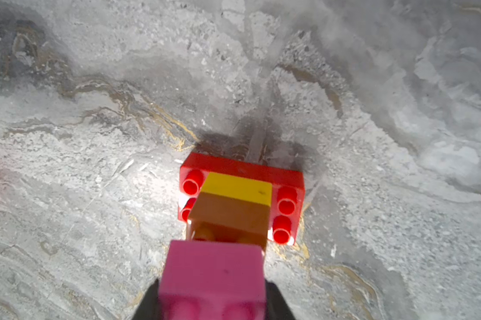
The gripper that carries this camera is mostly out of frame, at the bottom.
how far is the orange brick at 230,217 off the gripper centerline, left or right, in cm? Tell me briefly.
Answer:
Best guess: 0.6cm right.
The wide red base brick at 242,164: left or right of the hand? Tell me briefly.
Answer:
Right!
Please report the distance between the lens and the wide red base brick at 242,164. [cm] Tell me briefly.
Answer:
That's 15.8cm.
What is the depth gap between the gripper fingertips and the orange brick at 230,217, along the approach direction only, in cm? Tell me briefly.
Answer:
Looks like 3.3cm.
